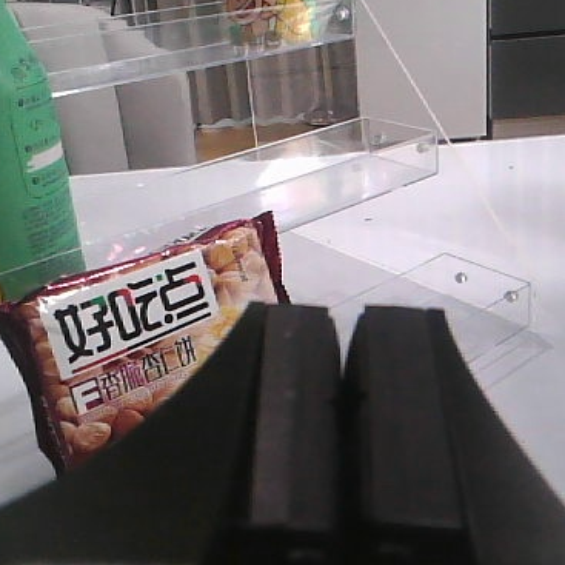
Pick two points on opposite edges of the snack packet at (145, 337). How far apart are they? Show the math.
Real size ~ 13.1 cm
Opposite edges: (28, 390), (281, 277)
Size in the image = sqrt((281 - 28)**2 + (390 - 277)**2) = 277 px
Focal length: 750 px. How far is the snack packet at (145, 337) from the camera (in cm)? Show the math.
Distance from the camera = focal length * real size / size in the image = 750 * 13.1 / 277 = 35.5 cm
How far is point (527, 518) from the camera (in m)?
0.070
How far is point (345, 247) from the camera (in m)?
0.671
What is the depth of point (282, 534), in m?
0.070
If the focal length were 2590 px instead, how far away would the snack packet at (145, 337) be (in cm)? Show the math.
Distance from the camera = focal length * real size / size in the image = 2590 * 13.1 / 277 = 122.5 cm
